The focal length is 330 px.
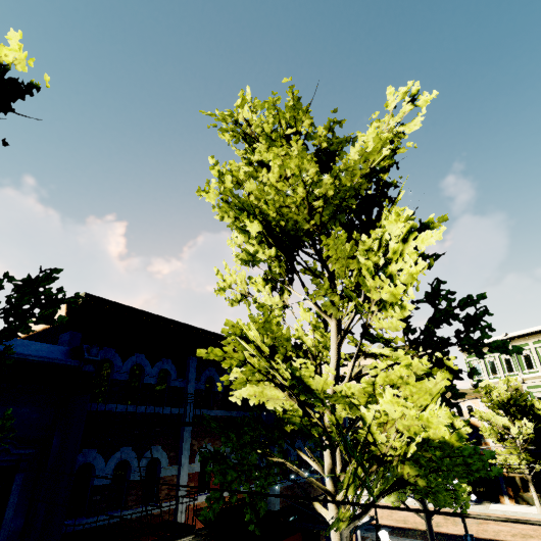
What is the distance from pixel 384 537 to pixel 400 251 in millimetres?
7101

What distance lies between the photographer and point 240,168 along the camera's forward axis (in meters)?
10.2

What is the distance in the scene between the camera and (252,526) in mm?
5832

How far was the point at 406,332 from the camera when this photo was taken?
755cm

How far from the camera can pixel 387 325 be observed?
6832 mm

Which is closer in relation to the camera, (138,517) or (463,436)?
(463,436)

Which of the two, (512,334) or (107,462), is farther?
(512,334)

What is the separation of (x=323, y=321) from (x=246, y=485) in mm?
5690

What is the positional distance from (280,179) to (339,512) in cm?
882

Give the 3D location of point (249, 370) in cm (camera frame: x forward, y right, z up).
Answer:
(802, -51, -246)

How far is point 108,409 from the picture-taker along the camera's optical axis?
335 inches

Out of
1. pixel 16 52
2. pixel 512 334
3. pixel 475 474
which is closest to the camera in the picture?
pixel 16 52

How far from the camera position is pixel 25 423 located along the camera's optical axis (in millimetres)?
6203

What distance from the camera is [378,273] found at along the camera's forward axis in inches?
310

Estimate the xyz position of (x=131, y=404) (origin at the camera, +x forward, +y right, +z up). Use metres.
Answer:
(9.30, -4.00, -3.86)

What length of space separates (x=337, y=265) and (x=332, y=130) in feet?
14.9

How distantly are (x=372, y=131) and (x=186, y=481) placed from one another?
12.7 metres

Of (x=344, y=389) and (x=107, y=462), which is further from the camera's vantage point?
(x=107, y=462)

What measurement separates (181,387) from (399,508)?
913cm

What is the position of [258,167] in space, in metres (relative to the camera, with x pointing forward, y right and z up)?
(10.31, -0.36, 3.22)

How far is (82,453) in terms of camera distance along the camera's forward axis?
777 cm

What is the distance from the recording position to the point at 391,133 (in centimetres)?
1110

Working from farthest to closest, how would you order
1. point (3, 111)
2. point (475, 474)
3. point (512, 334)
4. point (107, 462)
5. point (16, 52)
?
point (512, 334) → point (107, 462) → point (475, 474) → point (3, 111) → point (16, 52)
